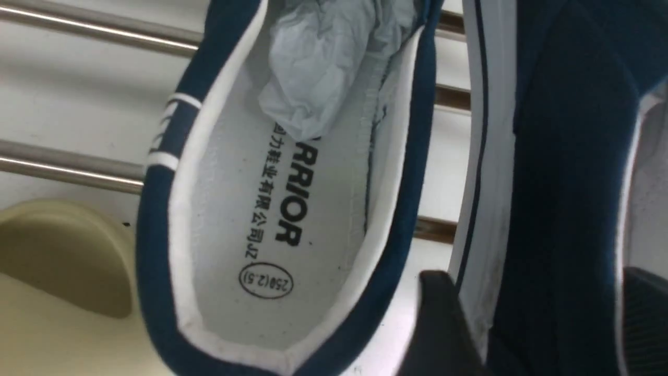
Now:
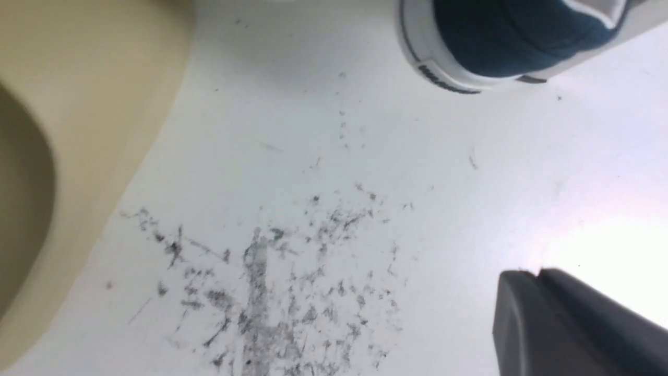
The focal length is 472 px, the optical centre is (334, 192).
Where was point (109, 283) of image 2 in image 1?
out of view
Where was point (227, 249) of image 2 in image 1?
out of view
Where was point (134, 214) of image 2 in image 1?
out of view
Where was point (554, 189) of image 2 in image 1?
out of view
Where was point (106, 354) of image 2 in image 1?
out of view
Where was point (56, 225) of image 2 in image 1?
out of view
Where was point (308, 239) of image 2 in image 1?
out of view
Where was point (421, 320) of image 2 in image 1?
out of view
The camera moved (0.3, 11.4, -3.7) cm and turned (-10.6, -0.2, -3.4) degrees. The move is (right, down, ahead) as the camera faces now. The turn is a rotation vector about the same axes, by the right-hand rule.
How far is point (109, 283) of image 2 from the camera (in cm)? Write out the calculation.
Same point in image 1: out of view, so can't triangulate
Depth: about 26.0 cm
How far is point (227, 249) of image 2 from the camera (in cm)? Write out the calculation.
Same point in image 1: out of view, so can't triangulate
Depth: about 27.1 cm
